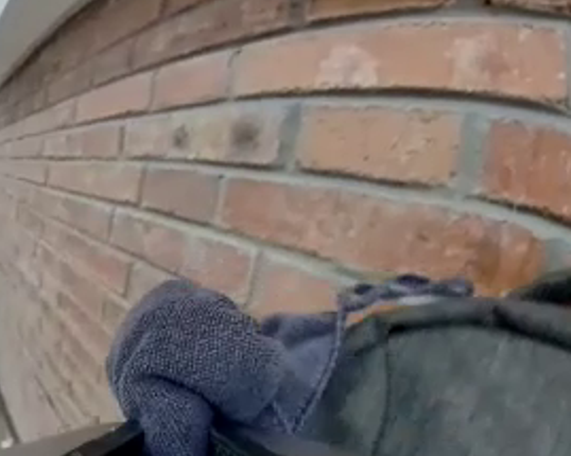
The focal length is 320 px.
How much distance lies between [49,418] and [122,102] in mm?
750

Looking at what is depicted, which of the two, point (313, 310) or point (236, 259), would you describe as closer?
point (313, 310)

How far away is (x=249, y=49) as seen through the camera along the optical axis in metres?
0.268

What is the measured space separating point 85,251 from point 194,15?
0.360m

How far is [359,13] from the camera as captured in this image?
219mm

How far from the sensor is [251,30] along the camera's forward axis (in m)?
0.266

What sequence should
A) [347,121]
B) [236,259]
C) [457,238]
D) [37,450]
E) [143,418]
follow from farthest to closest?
[236,259] → [347,121] → [457,238] → [143,418] → [37,450]

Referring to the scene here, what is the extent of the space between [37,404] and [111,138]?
0.770 m

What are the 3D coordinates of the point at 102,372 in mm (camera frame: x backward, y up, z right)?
(-391, -218, -262)

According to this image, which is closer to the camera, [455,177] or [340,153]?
[455,177]

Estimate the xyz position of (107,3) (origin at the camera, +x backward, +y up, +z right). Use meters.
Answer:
(-0.407, 0.372, -0.250)

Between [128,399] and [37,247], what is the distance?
692mm

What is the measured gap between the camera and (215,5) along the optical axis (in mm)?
289

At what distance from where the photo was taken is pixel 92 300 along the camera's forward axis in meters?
0.409

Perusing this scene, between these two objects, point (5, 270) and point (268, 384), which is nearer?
point (268, 384)

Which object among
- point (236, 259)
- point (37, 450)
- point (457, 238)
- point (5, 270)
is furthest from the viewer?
point (5, 270)

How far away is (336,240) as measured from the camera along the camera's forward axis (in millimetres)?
228

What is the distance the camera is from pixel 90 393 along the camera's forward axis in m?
0.414

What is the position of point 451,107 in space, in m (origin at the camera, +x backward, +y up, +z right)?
(-0.193, 0.072, 0.101)

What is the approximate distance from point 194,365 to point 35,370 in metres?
0.839

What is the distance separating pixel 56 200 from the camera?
0.496 m

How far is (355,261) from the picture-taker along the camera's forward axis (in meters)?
0.221

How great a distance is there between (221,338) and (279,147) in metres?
0.185
